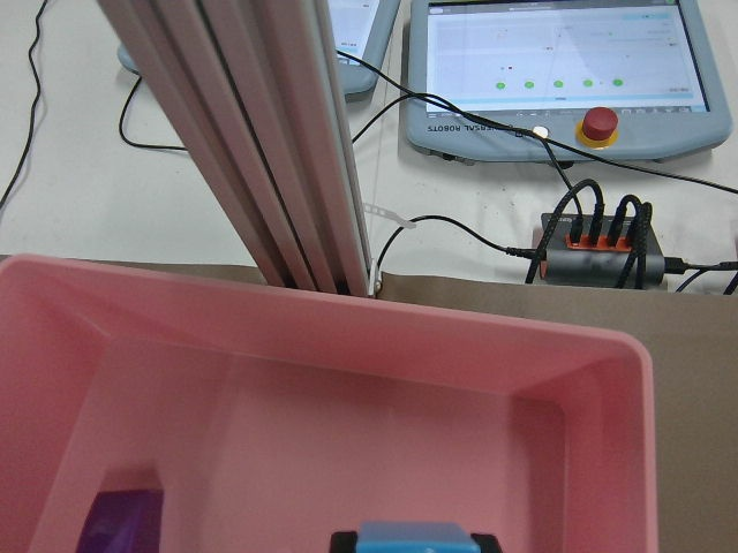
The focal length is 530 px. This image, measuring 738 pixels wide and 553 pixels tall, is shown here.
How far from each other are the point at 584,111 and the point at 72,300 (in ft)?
1.51

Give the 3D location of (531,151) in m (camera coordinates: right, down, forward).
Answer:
(0.149, -0.114, 0.494)

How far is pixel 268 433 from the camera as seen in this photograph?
327 millimetres

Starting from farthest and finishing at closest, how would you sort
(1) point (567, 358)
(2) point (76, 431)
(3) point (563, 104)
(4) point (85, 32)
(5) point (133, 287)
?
(4) point (85, 32) → (3) point (563, 104) → (2) point (76, 431) → (5) point (133, 287) → (1) point (567, 358)

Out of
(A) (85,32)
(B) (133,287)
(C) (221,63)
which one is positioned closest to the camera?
(C) (221,63)

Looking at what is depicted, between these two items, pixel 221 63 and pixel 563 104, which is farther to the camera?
pixel 563 104

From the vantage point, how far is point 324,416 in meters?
0.33

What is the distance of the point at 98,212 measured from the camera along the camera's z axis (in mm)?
546

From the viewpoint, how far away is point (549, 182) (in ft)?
1.70

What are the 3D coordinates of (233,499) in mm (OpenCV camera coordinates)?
(-80, 132, 313)

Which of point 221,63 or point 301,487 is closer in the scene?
point 221,63

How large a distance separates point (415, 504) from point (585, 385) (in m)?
0.12

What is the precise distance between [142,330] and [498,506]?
24.2 centimetres

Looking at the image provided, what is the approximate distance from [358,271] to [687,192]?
371 mm

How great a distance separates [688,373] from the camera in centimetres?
32.4

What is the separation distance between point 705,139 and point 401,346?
38.6 cm

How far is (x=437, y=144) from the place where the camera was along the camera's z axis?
51.1 cm

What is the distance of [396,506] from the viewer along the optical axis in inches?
11.98

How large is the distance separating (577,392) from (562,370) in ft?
0.08

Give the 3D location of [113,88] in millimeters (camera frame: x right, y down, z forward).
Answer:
(-300, -218, 622)

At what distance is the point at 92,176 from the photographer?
0.57 meters

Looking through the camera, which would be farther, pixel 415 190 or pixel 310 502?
pixel 415 190

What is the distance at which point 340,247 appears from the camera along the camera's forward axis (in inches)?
10.89
